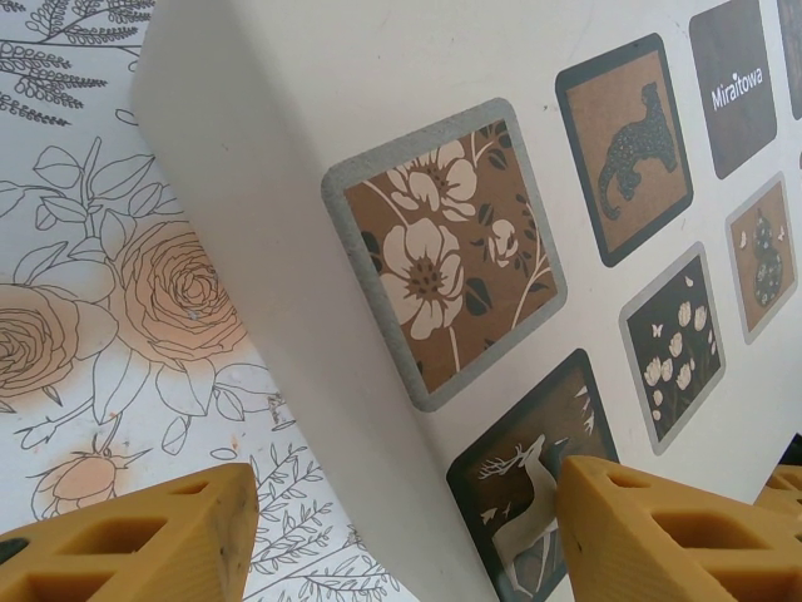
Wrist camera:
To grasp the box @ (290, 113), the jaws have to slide left.
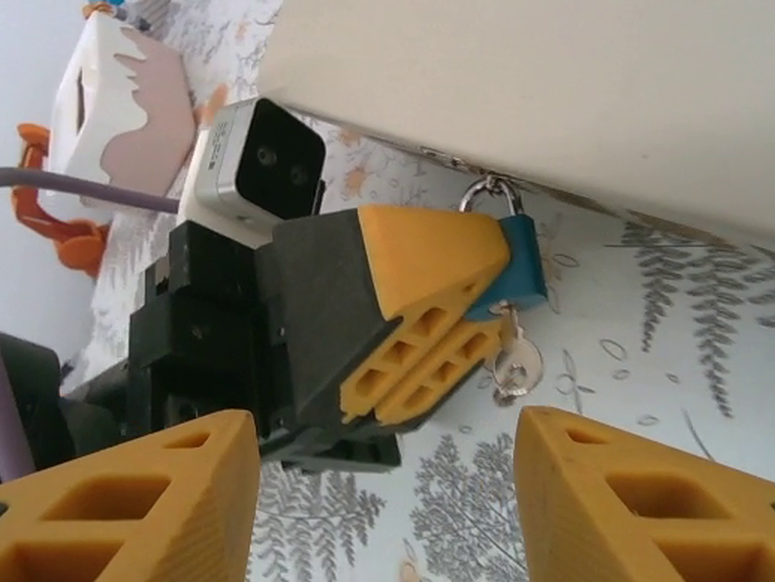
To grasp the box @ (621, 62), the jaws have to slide right.
